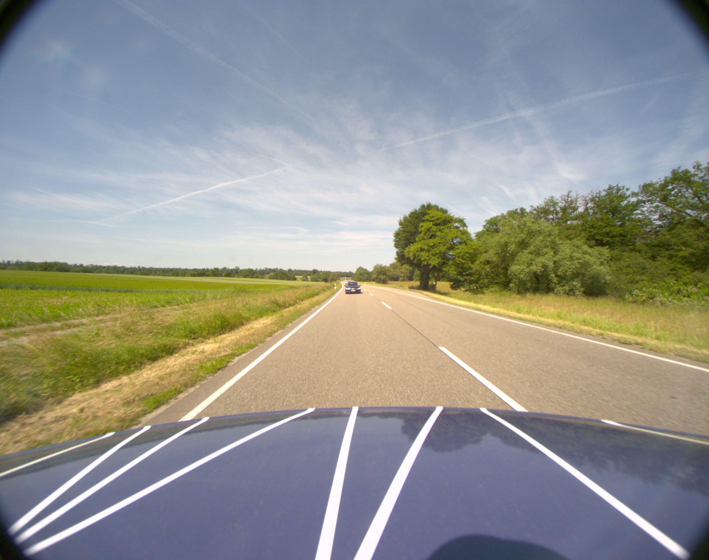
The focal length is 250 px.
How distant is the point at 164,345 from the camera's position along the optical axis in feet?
19.2

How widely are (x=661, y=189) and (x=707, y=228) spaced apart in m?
8.12

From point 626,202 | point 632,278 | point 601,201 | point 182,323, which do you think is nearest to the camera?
point 182,323

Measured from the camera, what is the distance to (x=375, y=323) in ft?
30.8

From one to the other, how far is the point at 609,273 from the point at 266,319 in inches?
1612

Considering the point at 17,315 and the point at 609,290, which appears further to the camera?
the point at 609,290

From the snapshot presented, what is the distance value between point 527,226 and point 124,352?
40612 mm

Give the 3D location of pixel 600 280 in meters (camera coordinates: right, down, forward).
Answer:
(31.39, -0.25, 31.96)

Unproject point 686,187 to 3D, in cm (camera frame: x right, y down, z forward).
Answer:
(4767, -1369, 3593)

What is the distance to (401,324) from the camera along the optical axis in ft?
30.0

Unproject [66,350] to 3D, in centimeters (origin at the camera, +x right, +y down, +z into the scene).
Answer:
(-479, 111, 411)

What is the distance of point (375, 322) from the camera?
9631 millimetres

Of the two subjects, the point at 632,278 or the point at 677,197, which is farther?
the point at 677,197

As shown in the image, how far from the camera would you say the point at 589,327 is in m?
8.84

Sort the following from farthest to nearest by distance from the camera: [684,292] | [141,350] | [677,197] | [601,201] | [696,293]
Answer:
[601,201]
[677,197]
[684,292]
[696,293]
[141,350]

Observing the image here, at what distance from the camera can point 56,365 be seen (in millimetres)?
4035

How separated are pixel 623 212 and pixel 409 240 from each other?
1839 inches

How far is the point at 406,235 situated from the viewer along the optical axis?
116ft

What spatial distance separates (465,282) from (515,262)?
10.9m

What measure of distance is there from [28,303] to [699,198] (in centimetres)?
7407

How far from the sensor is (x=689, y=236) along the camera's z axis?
3278cm

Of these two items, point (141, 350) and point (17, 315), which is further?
point (17, 315)

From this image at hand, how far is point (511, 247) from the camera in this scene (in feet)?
116
